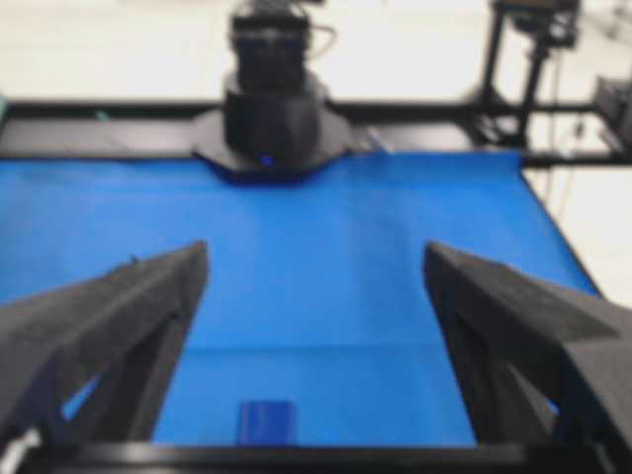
the surface at (x=77, y=44) distance from viewpoint (meters) = 3.108
the surface at (x=15, y=16) camera range (meters) = 3.500
depth to the surface at (x=568, y=311) (meters) = 0.104
the surface at (x=298, y=274) distance to camera (meters) = 0.616
